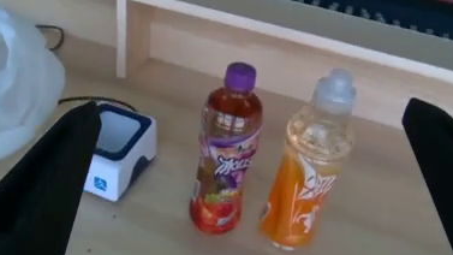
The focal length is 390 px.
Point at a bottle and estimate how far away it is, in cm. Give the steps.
Position in the image: (319, 129)
Edges: (285, 147), (339, 170)
Span in pixels = √((339 − 285)² + (170 − 147)²) = 59 px
Real span ≈ 5.0 cm
Depth = focal length × real span / span in pixels = 390 × 5.0 / 59 = 33.1 cm
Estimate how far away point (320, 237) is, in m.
0.48
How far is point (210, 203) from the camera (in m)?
0.44
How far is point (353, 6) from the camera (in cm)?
191.7
